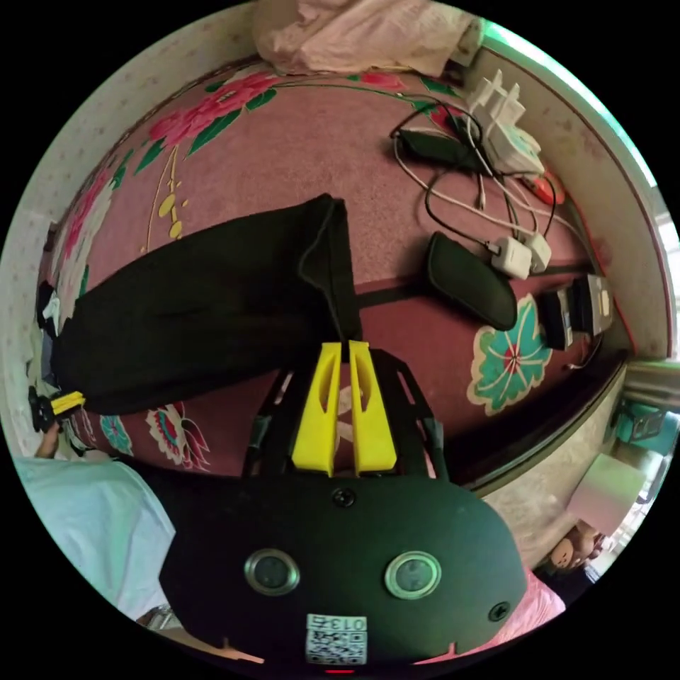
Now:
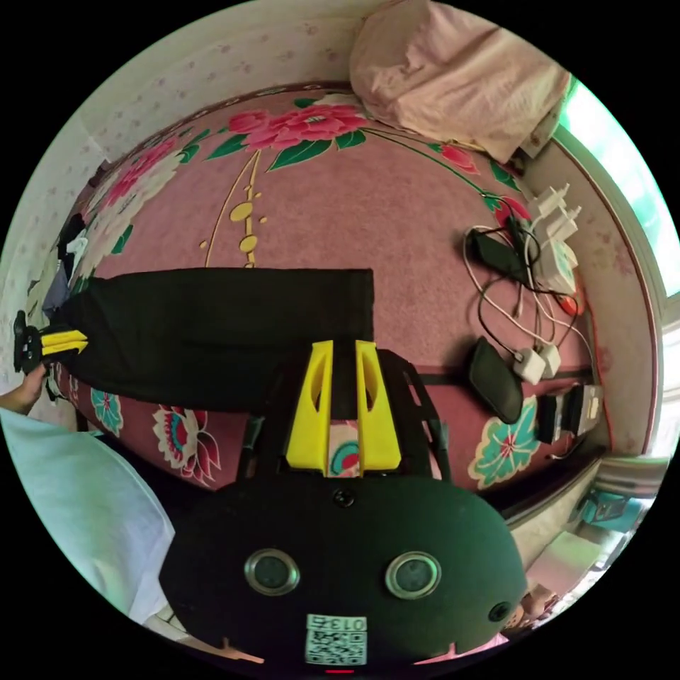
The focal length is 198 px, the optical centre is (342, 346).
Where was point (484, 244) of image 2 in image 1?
[415, 139]
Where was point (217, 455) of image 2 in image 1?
[202, 437]
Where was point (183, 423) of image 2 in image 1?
[167, 417]
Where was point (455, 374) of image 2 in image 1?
[414, 283]
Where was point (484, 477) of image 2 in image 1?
[491, 401]
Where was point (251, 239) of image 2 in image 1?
[177, 225]
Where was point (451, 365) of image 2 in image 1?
[406, 274]
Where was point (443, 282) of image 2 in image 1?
[376, 190]
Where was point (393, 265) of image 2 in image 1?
[314, 190]
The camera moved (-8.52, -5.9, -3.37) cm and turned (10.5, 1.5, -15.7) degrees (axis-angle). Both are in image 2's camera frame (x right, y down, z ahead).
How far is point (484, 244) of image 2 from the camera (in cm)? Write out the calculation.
Same point in image 1: (415, 139)
Lens distortion: too large to triangulate
Depth ≈ 30.9 cm
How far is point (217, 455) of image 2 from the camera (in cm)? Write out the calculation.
Same point in image 1: (202, 437)
Lens distortion: too large to triangulate
Depth ≈ 29.9 cm
